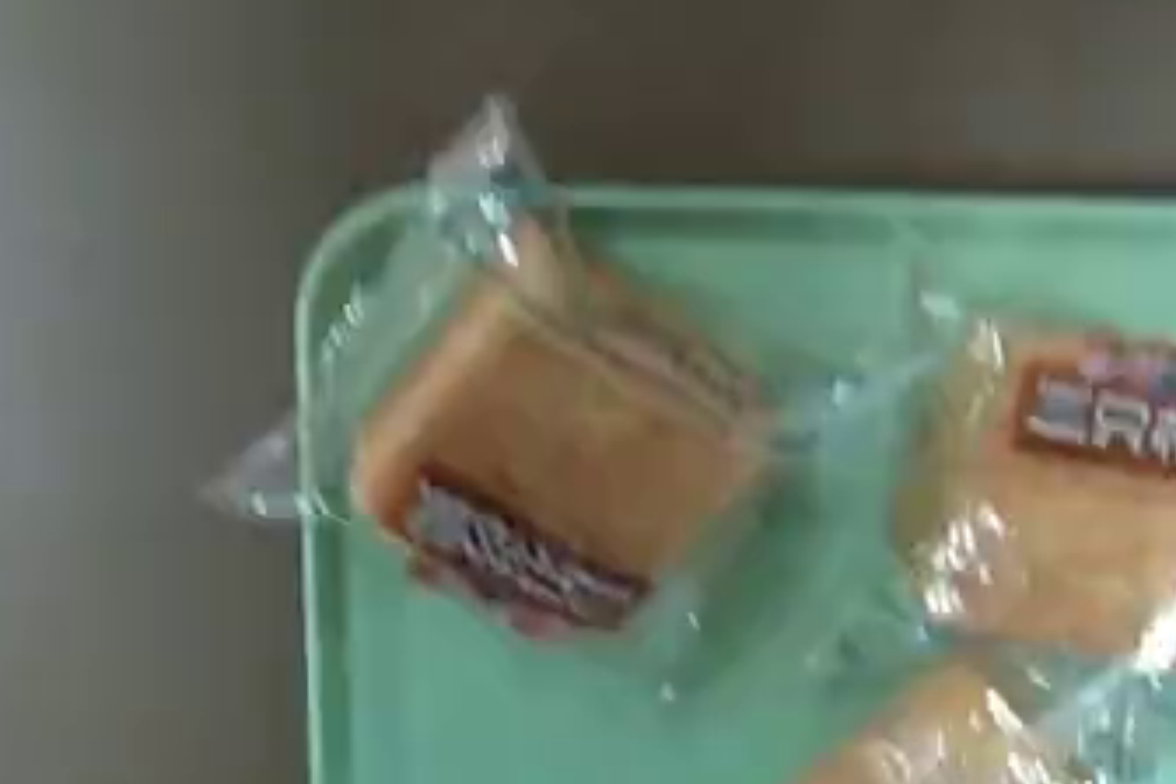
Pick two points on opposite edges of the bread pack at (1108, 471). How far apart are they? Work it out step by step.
Physical span ≈ 7.8 cm
Edges: (1072, 651), (1135, 339)
Span in pixels = √((1135 − 1072)² + (651 − 339)²) = 318 px
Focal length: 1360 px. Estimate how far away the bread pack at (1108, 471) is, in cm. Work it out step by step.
Depth = focal length × physical span / span in pixels = 1360 × 7.8 / 318 = 33.4 cm
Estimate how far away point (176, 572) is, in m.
0.359
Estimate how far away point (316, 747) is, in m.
0.366
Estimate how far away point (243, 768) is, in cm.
37.6
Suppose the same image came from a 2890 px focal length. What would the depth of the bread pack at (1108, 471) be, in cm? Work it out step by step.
Depth = focal length × physical span / span in pixels = 2890 × 7.8 / 318 = 70.9 cm
